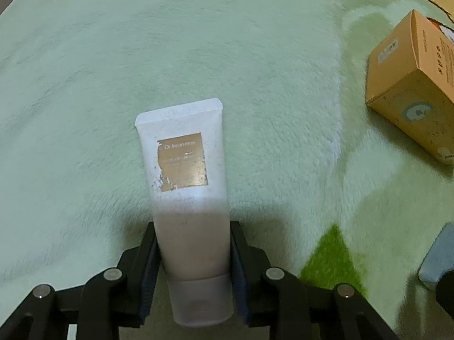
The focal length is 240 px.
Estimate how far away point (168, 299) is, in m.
0.10
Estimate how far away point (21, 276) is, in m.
0.11
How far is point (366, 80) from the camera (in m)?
0.11
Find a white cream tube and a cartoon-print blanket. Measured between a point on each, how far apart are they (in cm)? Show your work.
White cream tube: at (181, 139), depth ≈ 10.9 cm
Cartoon-print blanket: at (264, 9), depth ≈ 13.1 cm
Difference in the image plane ≈ 10.6 cm
Depth difference = 13.1 - 10.9 = 2.2 cm
Total distance = sqrt(difference in the image plane^2 + depth difference^2) = sqrt(10.6^2 + 2.2^2) = 10.8 cm
